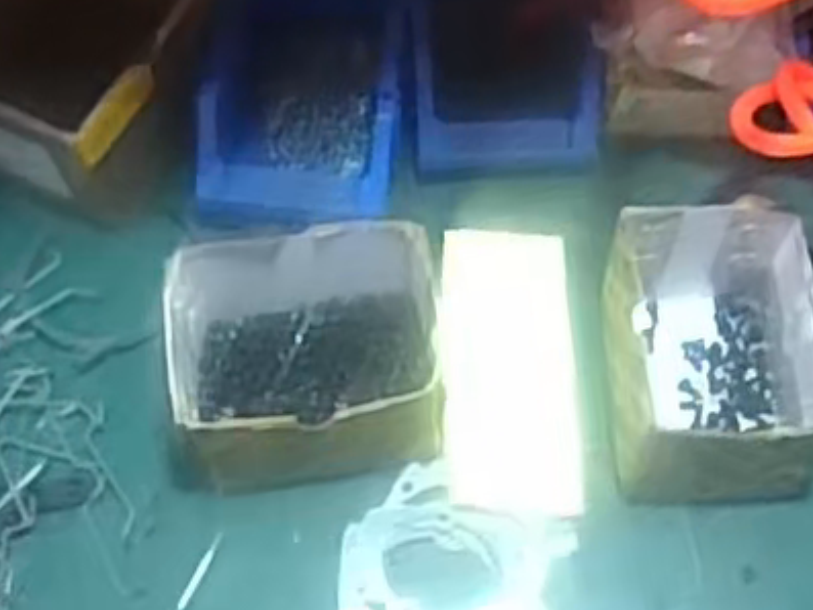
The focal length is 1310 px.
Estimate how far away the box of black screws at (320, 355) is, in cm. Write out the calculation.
Endpoints: (164, 359), (440, 359)
True span ≈ 15.5 cm
Span in the image = 440 - 164 = 276 px
Distance = focal length × true span / span in the image = 1310 × 15.5 / 276 = 73.6 cm
